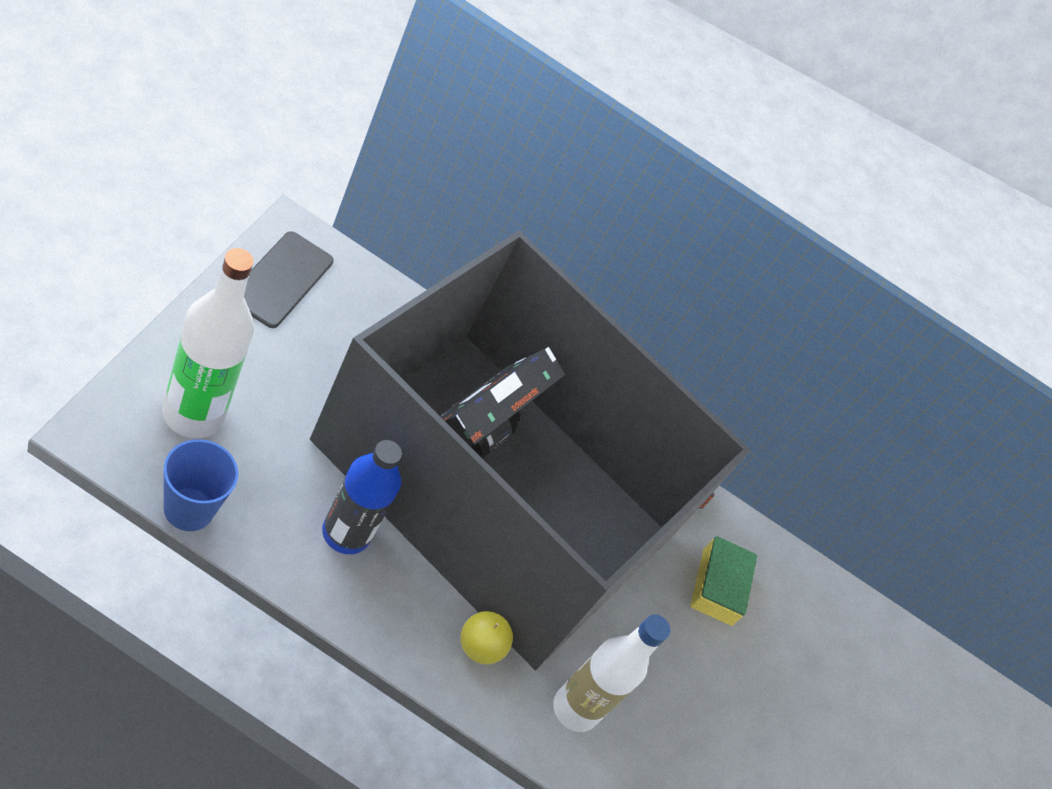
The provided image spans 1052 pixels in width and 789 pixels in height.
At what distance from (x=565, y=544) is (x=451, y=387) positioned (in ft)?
1.346

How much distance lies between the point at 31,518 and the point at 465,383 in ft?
3.569

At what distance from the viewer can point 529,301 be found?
1775 millimetres

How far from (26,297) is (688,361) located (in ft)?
4.584

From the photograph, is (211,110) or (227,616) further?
(211,110)

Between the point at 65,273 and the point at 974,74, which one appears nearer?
the point at 65,273

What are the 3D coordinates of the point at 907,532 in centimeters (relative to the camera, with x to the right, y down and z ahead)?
(61.8, 22.4, 222.5)

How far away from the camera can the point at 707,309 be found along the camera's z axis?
6.929 ft

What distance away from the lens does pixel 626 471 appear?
1.818 meters

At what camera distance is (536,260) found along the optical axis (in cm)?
172.9

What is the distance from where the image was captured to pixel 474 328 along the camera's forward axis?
1.873m

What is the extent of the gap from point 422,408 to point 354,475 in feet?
0.358

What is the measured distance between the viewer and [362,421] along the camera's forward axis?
161.9cm

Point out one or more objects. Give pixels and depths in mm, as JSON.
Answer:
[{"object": "bottle", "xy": [210, 352], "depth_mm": 1520}]

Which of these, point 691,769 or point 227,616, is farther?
point 227,616

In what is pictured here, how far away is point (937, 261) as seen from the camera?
3873 mm

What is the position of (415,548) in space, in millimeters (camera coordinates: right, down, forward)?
(-135, 188, 1682)

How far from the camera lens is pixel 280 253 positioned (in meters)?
1.853
